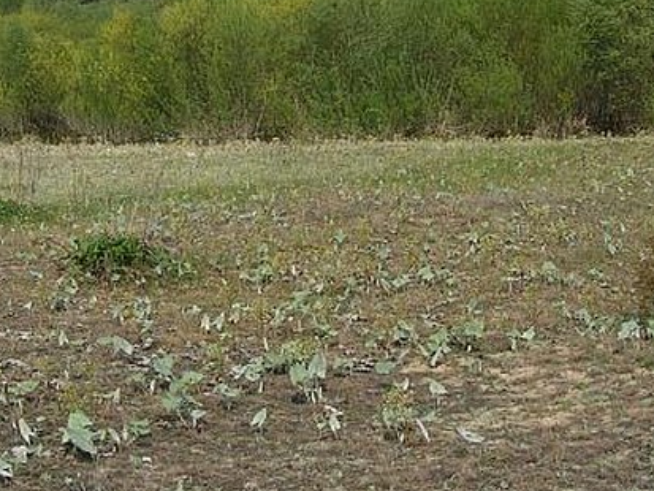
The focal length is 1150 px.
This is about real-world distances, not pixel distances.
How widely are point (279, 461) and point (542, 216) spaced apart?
6849mm

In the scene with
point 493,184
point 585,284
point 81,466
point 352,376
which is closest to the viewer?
point 81,466

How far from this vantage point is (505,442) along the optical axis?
5190mm

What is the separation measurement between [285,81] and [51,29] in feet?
44.9

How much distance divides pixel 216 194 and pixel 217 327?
773 cm

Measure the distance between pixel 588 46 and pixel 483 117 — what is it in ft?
10.5

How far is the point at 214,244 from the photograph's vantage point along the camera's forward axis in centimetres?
1061

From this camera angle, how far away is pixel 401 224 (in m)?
11.3

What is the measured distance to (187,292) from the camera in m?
8.87

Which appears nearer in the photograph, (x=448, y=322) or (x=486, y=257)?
(x=448, y=322)

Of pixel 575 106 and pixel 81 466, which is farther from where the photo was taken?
pixel 575 106

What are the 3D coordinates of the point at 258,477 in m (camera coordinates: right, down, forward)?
(-0.29, 0.99, 4.93)

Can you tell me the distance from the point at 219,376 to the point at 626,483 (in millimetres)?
2531

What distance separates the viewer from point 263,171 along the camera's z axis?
18.8 meters

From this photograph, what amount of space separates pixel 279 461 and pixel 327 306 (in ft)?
9.66

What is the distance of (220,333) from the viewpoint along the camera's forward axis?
7.37 metres

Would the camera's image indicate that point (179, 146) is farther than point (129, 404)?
Yes

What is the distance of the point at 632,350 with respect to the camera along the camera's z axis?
6.55 m

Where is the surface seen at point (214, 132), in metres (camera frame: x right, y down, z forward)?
(-3.02, -3.04, 30.68)

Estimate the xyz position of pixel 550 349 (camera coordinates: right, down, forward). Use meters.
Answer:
(1.30, 0.60, 6.75)

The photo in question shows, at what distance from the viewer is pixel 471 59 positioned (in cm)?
2906

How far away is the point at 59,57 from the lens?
34.5 metres

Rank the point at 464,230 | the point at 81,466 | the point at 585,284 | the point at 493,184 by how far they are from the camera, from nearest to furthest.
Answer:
1. the point at 81,466
2. the point at 585,284
3. the point at 464,230
4. the point at 493,184
